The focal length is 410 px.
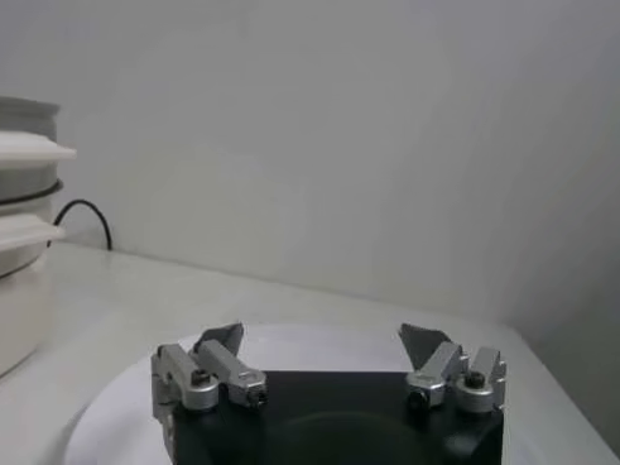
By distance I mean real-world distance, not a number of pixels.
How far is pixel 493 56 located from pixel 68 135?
24.82 inches

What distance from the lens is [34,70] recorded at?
2.077 ft

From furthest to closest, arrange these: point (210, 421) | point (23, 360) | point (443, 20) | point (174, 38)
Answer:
point (174, 38) > point (443, 20) > point (23, 360) > point (210, 421)

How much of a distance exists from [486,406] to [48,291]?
0.385 metres

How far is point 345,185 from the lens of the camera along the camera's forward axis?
1.944 ft

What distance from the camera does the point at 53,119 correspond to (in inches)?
13.97

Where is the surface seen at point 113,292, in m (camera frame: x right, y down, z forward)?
(-0.256, 0.078, 0.530)

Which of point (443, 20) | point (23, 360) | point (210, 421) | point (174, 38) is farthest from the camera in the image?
point (174, 38)

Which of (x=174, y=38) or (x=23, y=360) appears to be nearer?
(x=23, y=360)

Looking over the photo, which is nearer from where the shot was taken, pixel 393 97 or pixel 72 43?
pixel 393 97

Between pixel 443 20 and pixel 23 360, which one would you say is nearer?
pixel 23 360

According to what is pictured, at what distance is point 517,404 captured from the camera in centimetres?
40.8

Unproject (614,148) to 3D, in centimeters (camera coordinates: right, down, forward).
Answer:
(38.4, -10.6, 52.4)

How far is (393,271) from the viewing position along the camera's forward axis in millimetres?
610

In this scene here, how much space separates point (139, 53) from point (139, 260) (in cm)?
31.1

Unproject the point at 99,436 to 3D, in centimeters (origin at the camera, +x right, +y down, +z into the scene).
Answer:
(-14.0, 13.5, 26.9)

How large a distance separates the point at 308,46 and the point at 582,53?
0.342 m

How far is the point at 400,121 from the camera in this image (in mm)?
561

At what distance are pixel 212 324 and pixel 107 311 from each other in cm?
12.3

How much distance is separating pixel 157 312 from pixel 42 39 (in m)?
0.468

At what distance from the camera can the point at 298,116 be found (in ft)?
1.912

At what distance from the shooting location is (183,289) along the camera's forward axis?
571mm

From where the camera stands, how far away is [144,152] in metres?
0.631
